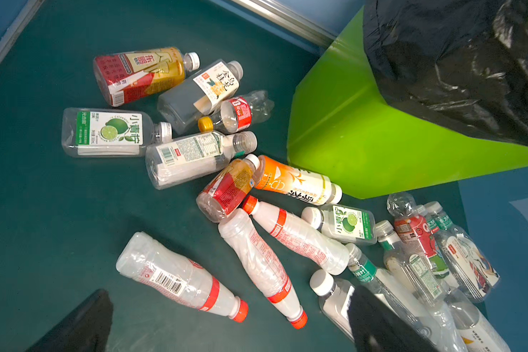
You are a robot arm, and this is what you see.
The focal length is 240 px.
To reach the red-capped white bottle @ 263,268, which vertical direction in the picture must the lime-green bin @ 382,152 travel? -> down
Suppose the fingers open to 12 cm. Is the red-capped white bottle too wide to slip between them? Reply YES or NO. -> NO
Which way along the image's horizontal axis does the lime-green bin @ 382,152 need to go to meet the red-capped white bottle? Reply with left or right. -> left
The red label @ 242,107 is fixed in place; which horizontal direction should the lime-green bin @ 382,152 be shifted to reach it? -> left
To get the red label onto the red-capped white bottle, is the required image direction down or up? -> down
